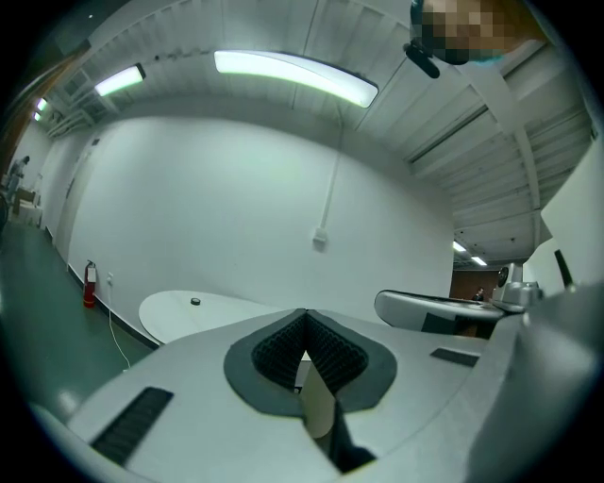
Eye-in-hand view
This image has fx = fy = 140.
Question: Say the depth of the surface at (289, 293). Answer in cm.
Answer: 99.8 centimeters.

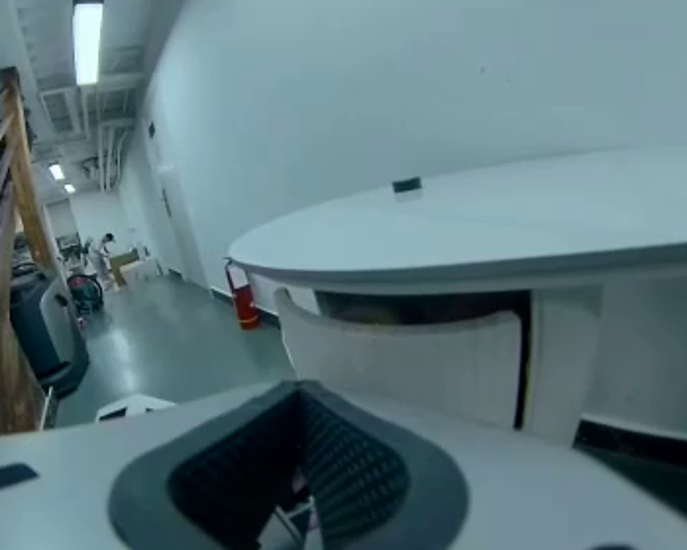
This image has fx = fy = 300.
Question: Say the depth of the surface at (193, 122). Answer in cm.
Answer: 169.2 centimeters.

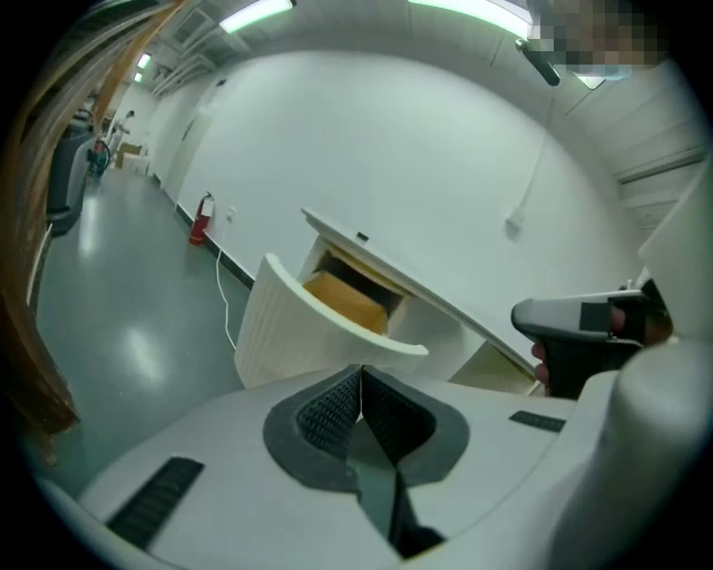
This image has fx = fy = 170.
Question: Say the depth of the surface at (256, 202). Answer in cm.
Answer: 107.9 centimeters.

